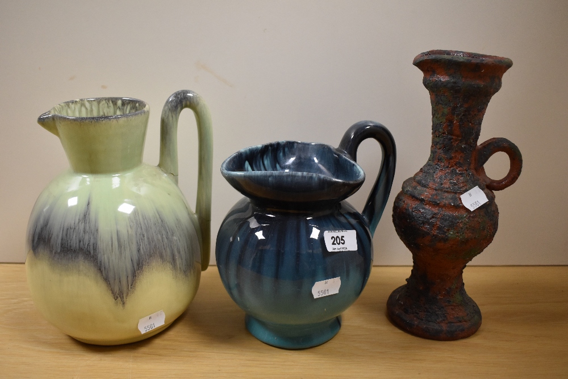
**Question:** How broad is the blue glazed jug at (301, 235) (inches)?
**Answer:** 5.7

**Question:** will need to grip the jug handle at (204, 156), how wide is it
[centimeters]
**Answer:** 6.0

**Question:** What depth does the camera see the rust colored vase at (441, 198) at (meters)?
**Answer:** 0.688

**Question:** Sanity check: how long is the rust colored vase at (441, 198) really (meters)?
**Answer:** 0.292

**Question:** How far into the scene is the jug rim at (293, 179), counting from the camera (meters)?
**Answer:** 0.625

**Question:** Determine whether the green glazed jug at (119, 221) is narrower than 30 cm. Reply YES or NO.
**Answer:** YES

